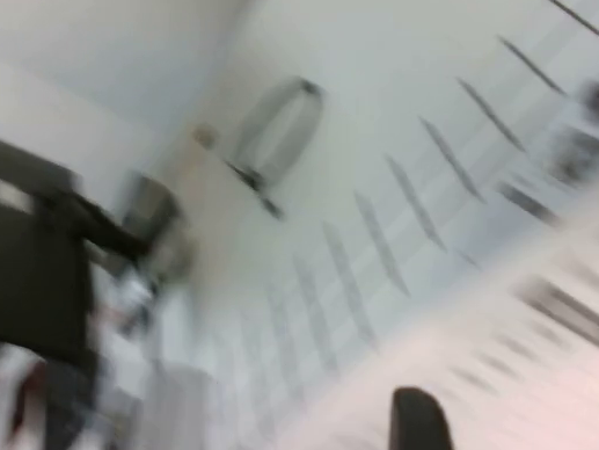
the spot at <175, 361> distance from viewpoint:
80cm.
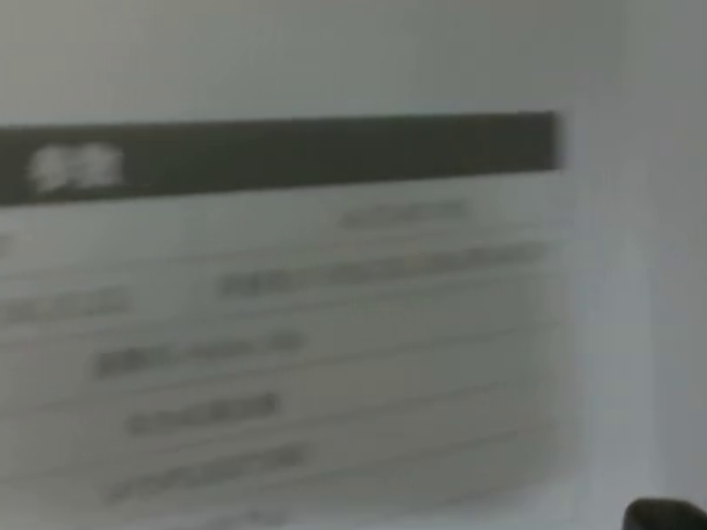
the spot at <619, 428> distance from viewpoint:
17cm.
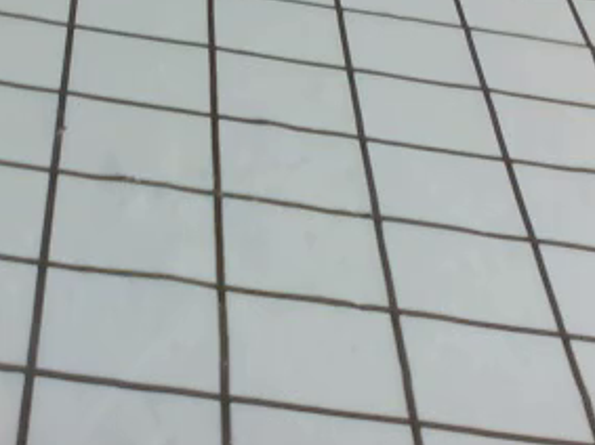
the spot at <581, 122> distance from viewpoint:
45cm.
